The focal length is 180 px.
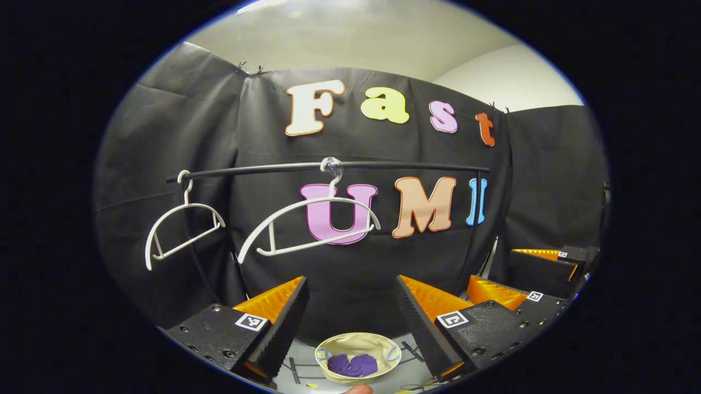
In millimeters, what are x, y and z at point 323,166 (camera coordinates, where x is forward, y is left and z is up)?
(322, 51, 74)

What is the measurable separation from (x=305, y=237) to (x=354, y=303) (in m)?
0.47

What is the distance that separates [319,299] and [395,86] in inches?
49.24

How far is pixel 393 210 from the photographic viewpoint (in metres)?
0.73

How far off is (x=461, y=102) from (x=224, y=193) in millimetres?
1359

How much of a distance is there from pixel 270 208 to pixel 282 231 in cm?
11.8

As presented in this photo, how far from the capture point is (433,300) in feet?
0.31

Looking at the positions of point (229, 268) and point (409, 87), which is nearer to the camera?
point (229, 268)

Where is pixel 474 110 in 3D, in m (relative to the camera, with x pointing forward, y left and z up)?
(0.759, -0.790, 0.651)

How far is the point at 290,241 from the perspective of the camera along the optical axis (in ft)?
2.23

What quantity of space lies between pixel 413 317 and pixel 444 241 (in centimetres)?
83.3

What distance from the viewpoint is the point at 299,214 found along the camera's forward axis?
0.67 metres

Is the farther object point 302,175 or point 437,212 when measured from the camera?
point 437,212

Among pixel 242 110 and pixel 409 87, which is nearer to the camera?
pixel 242 110

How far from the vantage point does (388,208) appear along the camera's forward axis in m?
0.72

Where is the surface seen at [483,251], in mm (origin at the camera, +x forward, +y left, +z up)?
(779, -798, -351)

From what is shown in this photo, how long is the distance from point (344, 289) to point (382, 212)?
0.46 m

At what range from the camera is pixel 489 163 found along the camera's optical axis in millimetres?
792

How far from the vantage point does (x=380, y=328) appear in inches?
31.91

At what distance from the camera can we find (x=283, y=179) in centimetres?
64.8

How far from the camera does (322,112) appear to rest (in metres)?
0.65
